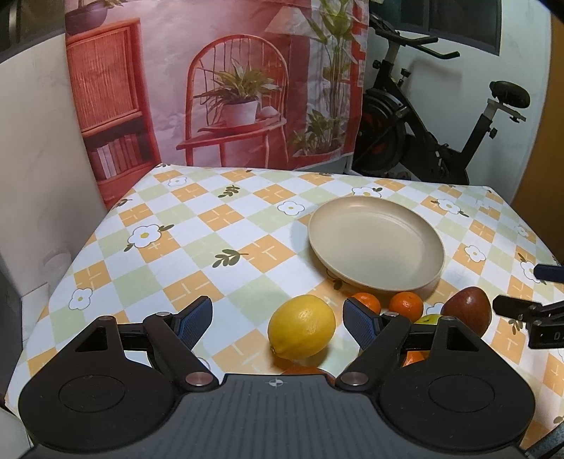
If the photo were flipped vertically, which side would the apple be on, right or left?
Right.
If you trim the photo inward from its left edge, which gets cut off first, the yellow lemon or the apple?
The yellow lemon.
